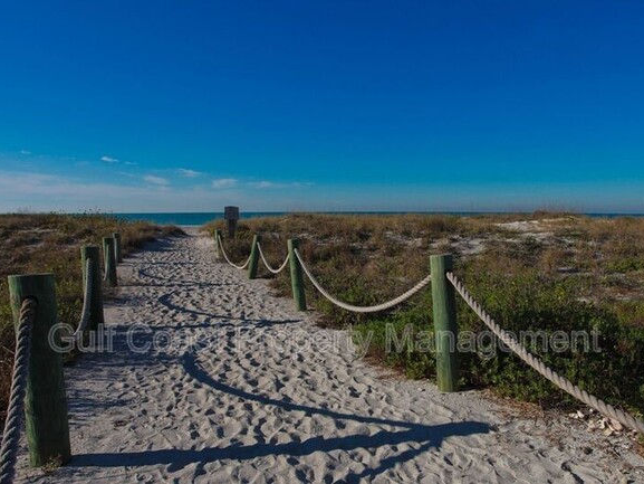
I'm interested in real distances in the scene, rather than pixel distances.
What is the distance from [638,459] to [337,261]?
29.1ft

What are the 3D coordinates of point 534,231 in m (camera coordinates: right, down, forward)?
(7.61, -0.36, 16.24)

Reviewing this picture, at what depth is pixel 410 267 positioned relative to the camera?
9.34 meters

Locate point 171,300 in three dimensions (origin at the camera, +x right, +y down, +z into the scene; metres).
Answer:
(-2.62, 1.01, 7.91)

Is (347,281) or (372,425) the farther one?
(347,281)

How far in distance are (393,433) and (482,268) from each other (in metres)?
6.77

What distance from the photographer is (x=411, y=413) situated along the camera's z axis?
3421 millimetres

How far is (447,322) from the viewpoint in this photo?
364 centimetres

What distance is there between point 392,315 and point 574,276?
5.19m

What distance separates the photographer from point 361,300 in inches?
256

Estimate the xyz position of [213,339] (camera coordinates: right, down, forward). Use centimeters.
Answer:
(-133, 119, 556)

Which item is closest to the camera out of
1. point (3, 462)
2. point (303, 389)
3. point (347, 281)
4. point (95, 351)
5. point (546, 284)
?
point (3, 462)

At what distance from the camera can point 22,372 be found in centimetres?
226

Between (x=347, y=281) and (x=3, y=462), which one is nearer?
(x=3, y=462)

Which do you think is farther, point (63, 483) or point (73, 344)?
point (73, 344)

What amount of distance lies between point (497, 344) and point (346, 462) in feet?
5.77

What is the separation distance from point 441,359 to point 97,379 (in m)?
3.12

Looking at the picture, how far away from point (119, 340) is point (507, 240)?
12.2 metres

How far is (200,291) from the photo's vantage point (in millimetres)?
8735

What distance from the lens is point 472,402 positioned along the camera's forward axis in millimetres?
3530

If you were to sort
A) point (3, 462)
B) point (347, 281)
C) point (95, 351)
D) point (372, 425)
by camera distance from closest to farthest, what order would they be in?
point (3, 462) → point (372, 425) → point (95, 351) → point (347, 281)

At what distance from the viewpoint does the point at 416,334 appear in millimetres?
4371

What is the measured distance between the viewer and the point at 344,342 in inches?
210
